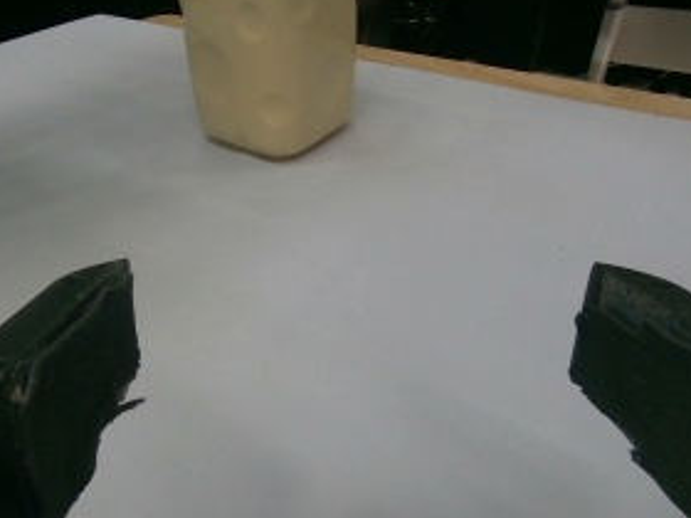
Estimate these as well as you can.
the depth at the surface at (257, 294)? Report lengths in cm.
Roughly 23.1 centimeters.
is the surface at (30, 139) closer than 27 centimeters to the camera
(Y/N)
N
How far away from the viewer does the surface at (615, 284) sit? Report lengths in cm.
I'd estimate 8.6 centimeters.
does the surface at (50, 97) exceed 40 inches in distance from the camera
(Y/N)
N
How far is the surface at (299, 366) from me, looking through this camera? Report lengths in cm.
Roughly 20.0 centimeters from the viewpoint.
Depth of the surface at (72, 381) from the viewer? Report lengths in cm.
Estimated at 7.0 centimeters.
